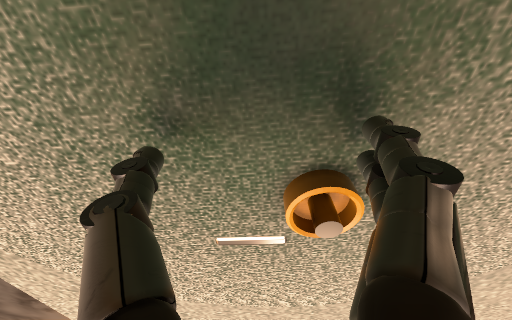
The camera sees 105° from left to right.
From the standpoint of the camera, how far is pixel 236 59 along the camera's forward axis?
0.398ft

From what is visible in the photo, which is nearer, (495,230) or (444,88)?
(444,88)

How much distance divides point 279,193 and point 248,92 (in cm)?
9.8

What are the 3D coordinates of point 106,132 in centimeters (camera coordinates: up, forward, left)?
(2.1, 15.3, 11.6)

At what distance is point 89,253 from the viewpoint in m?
0.06

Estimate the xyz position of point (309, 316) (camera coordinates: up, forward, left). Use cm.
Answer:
(-29.3, 36.8, -10.0)

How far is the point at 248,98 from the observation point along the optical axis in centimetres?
13.5

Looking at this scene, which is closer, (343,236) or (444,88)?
(444,88)

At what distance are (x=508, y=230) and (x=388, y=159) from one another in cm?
26.2

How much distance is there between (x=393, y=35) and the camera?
11.3cm

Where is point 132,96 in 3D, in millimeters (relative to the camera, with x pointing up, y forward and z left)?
(44, 136, 85)

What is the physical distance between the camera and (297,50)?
11.8 centimetres

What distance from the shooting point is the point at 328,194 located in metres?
0.18

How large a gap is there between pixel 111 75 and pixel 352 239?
27.1 centimetres

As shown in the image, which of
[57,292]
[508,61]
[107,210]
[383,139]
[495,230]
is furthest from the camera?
[57,292]

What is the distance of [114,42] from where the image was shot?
0.12 meters

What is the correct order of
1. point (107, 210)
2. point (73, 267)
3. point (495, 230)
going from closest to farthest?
1. point (107, 210)
2. point (495, 230)
3. point (73, 267)

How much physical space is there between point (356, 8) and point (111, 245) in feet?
0.50

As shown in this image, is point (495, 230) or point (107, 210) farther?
point (495, 230)

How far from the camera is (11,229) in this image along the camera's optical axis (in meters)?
0.23

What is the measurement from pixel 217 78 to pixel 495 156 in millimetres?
225

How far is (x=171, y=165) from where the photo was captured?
170mm

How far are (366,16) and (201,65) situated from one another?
98 millimetres
